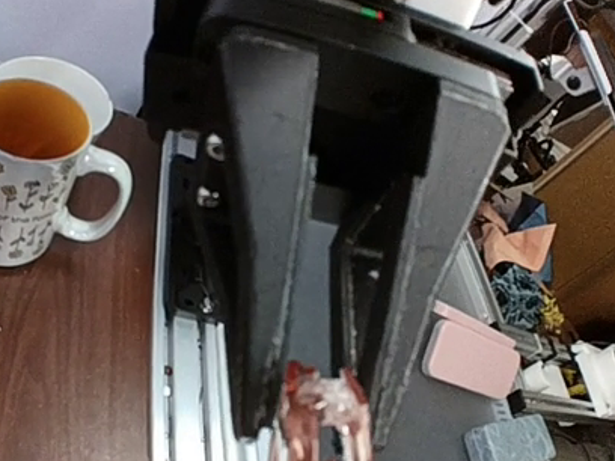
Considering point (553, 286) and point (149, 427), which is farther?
point (553, 286)

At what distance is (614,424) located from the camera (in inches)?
31.60

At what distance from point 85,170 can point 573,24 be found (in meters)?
0.54

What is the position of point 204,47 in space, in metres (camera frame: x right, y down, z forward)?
(-0.021, -0.039, 0.102)

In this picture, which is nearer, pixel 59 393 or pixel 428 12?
pixel 428 12

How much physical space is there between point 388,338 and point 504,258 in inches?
41.93

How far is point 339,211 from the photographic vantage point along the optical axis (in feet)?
0.49

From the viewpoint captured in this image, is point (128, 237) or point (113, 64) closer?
point (128, 237)

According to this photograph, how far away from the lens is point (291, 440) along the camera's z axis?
3.11 inches

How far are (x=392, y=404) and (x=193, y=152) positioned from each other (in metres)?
0.49

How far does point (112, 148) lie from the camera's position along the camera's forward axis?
1.607 ft

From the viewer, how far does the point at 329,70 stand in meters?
0.11

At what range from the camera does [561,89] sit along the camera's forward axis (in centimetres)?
69.2

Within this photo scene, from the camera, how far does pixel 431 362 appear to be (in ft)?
1.82

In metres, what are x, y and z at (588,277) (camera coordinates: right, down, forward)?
(1.486, 0.216, 2.400)

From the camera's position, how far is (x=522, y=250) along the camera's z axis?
45.21 inches

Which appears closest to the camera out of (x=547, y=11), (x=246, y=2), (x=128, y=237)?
(x=246, y=2)

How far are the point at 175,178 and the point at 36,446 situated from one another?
30.6 cm

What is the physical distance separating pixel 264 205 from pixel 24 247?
1.017ft

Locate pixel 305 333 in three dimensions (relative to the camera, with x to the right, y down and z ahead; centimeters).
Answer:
(-0.2, 9.6, 46.5)

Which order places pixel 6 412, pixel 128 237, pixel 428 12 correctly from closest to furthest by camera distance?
pixel 428 12
pixel 6 412
pixel 128 237

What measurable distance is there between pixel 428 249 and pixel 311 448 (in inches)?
1.78

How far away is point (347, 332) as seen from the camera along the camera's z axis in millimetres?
123
